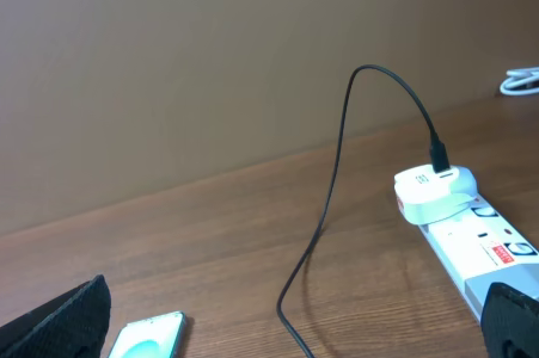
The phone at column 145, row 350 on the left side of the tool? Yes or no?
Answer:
Yes.
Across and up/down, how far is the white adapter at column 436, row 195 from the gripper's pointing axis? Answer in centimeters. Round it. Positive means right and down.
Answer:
12, 10
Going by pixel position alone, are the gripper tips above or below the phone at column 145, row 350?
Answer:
Above.
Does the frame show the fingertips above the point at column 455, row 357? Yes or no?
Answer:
Yes.
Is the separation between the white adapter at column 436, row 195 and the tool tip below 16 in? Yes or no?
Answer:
Yes.
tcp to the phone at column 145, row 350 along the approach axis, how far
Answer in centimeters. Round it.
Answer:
17
